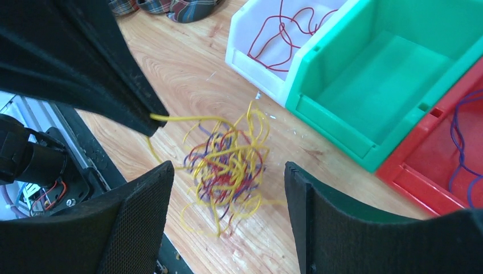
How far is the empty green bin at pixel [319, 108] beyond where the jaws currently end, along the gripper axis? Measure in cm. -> about 11.2 cm
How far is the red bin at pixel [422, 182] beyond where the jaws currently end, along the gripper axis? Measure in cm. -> about 2.3 cm
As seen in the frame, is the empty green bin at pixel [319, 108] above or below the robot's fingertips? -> above
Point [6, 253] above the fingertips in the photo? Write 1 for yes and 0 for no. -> 0
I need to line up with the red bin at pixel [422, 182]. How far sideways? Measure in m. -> 0.164 m to the right
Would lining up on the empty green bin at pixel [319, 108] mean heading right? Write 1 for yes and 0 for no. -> 1
